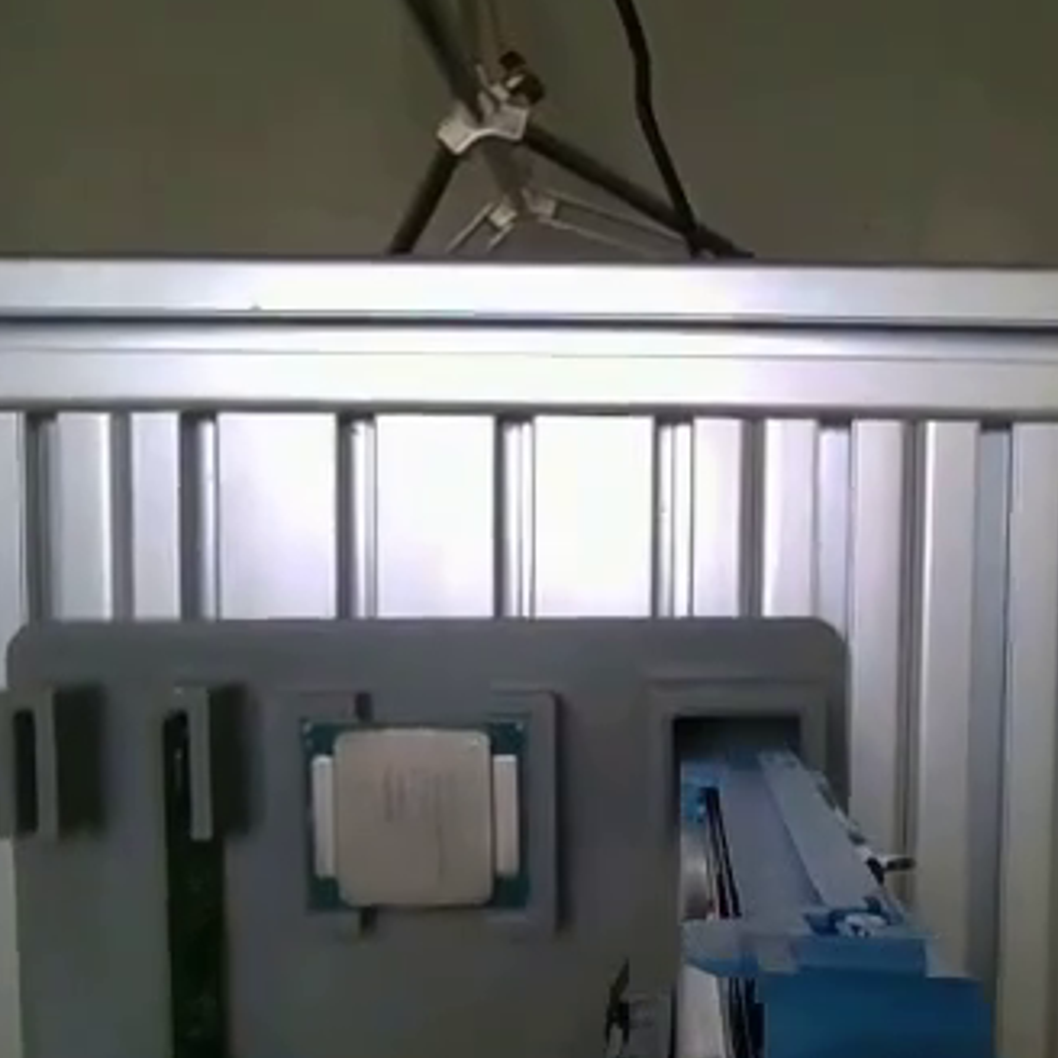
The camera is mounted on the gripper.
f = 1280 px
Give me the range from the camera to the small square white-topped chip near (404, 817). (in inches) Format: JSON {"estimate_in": 11.8}
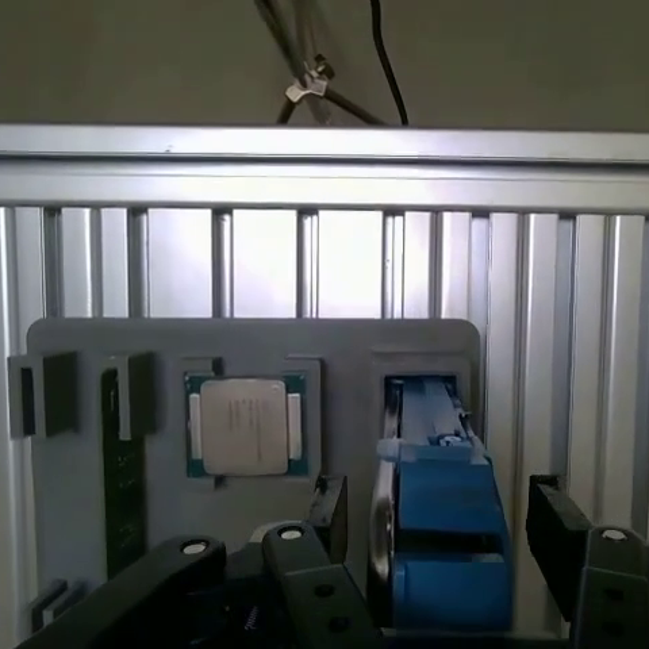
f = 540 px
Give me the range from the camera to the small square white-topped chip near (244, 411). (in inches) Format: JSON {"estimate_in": 9.0}
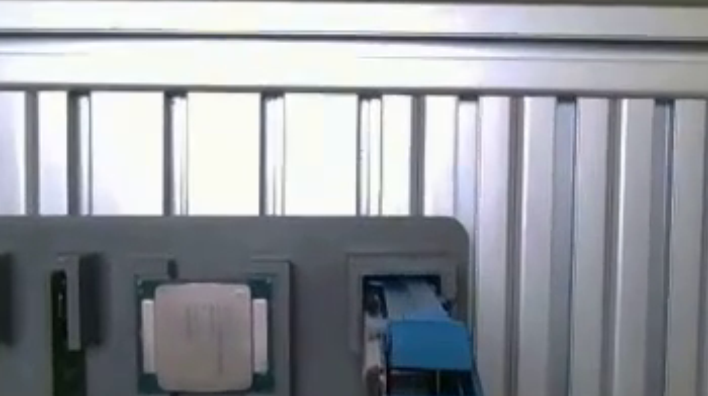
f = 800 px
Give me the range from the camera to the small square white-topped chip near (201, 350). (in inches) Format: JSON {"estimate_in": 12.1}
